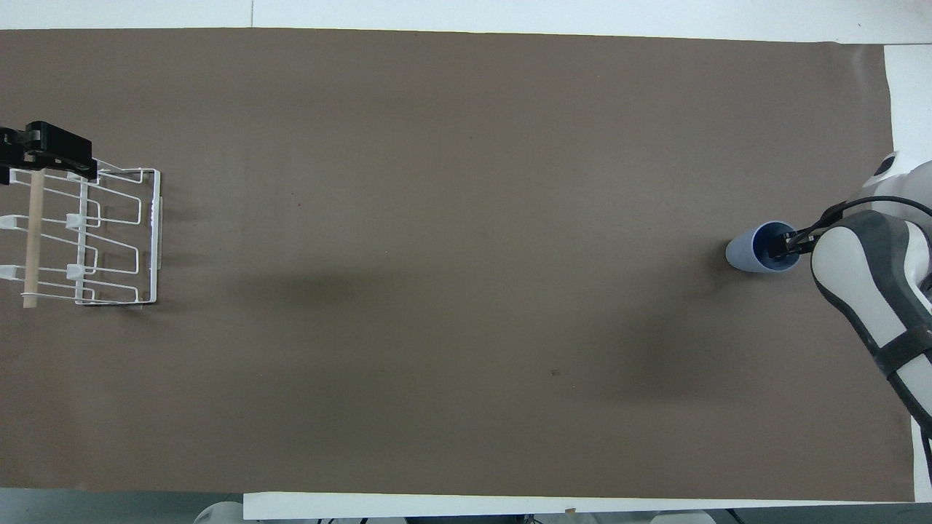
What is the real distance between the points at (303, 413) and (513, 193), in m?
0.516
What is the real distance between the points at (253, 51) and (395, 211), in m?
0.385
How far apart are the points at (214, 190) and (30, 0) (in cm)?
49.4
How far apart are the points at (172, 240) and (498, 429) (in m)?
0.640
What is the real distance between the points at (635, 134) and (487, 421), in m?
0.560
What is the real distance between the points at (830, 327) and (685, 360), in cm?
25.3
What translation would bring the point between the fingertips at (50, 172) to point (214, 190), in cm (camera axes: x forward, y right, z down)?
31.5, 1.9, -2.7
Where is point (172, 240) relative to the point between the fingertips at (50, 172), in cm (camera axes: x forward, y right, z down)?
30.9, -5.0, 6.0
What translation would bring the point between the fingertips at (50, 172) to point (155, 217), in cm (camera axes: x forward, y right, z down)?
31.1, -8.1, 2.0
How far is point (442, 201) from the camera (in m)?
0.860
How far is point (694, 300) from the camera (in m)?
0.848
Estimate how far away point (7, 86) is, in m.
0.881
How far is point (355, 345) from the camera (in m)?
0.840
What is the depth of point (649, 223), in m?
0.858
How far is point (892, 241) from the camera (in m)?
0.464
